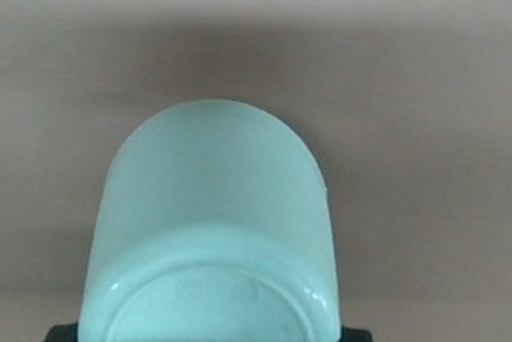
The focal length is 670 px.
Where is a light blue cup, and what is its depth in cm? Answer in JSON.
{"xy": [210, 308], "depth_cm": 13.8}
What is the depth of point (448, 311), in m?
0.269
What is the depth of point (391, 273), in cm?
26.4
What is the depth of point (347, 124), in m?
0.249
